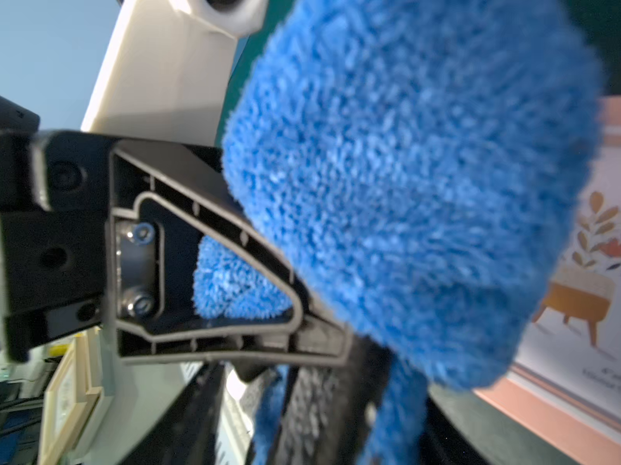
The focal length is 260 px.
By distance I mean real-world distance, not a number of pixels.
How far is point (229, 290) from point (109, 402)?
29.25 inches

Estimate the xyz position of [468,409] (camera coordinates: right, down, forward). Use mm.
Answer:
(111, 117, 194)

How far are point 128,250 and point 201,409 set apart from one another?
0.048 metres

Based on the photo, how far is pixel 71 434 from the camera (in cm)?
52.9

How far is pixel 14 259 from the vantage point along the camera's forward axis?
6.3 cm

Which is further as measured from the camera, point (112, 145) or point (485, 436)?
point (485, 436)

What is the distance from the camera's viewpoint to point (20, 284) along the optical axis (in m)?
0.064

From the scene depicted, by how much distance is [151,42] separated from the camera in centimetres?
8.6

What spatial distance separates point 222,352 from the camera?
0.221ft

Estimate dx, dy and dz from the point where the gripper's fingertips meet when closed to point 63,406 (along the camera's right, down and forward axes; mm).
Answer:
(-544, 311, 448)

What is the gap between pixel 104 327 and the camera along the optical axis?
3.24 inches

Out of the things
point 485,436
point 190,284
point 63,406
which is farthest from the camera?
point 63,406

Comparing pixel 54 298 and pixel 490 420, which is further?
pixel 490 420

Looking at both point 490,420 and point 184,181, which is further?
point 490,420

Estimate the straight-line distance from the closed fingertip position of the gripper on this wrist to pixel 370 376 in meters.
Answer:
0.052

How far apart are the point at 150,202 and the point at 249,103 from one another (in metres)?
0.045

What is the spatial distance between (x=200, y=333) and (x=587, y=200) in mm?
242

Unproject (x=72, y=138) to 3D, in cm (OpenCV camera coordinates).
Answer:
(-6.3, -2.3, 6.4)

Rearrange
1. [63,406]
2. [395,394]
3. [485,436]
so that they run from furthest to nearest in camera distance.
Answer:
[63,406]
[485,436]
[395,394]

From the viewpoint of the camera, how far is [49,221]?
67mm

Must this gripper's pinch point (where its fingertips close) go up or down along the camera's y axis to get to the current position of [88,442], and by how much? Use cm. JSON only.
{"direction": "down", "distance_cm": 40.2}

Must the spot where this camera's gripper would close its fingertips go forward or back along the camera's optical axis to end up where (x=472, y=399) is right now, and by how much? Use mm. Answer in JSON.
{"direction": "forward", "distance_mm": 98}

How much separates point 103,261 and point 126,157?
3.3cm

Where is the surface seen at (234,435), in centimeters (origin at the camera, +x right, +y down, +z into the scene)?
(-8.7, 21.4, 29.0)

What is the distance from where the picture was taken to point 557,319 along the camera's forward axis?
0.579 feet

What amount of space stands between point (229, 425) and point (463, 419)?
186mm

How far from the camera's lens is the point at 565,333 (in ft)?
0.567
